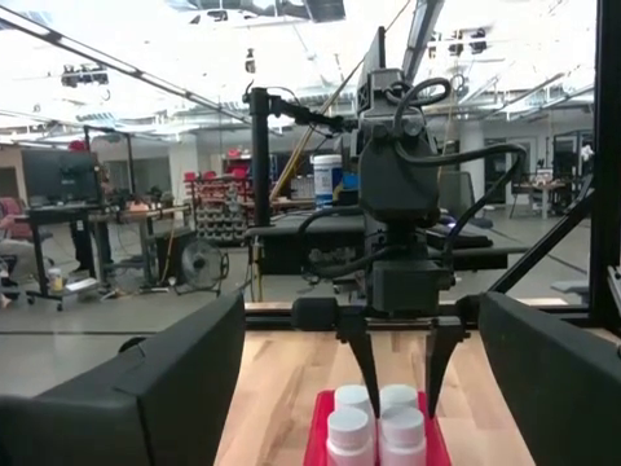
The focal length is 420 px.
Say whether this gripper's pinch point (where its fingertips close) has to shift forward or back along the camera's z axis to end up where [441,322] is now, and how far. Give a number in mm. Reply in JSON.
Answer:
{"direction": "forward", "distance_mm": 237}

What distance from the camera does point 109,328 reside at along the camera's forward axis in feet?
10.113

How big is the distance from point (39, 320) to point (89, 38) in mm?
2753

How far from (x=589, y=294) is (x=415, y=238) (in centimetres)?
59.2

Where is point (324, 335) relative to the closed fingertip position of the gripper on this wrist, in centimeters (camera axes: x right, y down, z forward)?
(1.1, 16.5, 64.4)

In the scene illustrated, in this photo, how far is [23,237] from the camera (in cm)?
374.5

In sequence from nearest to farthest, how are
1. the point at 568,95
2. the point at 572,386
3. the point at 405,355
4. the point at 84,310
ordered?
1. the point at 572,386
2. the point at 405,355
3. the point at 84,310
4. the point at 568,95

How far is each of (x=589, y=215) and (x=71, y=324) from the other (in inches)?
136.14

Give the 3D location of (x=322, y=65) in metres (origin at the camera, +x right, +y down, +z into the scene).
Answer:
(0.138, -1.818, 4.553)

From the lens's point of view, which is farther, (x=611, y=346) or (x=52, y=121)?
(x=52, y=121)

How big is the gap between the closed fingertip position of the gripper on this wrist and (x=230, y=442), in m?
0.434

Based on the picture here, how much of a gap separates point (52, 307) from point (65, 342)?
3.172ft

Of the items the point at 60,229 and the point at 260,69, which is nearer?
the point at 60,229

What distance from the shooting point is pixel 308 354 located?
0.683 meters

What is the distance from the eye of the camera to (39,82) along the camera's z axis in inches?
176.39

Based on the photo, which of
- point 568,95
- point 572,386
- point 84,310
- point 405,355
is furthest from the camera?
point 568,95

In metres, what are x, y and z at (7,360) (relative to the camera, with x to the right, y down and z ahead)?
(-1.886, 0.794, 2.642)

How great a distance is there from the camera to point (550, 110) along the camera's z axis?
14.293 ft

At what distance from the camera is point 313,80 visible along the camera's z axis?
4620 millimetres

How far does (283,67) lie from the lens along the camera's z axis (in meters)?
4.575

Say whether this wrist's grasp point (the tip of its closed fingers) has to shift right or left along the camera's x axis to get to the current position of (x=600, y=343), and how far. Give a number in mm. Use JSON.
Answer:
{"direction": "right", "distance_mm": 38}

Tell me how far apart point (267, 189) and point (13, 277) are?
364.9 centimetres

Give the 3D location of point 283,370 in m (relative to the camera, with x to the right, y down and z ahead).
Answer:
(-0.040, 0.208, 0.633)

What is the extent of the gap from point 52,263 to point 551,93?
517.3 cm

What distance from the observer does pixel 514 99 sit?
438.1 cm

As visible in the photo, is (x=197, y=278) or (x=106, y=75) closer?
(x=197, y=278)

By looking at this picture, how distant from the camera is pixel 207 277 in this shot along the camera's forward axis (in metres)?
3.834
